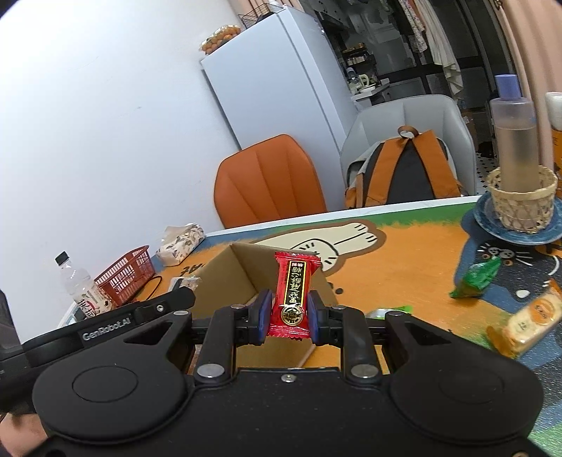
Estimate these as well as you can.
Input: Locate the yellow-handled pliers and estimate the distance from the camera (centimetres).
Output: Not in frame
Input: i need the depth for the spot at pixel (283, 77)
Round it.
Output: 100 centimetres
Input: Let me know the depth of the cardboard box at pixel (246, 270). Round it.
Output: 39 centimetres
Input: The spot at pixel (180, 30) or the spot at pixel (291, 13), farther from camera?
Output: The spot at pixel (180, 30)
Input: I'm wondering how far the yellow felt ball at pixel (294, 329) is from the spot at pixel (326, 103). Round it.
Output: Can't see any yellow felt ball
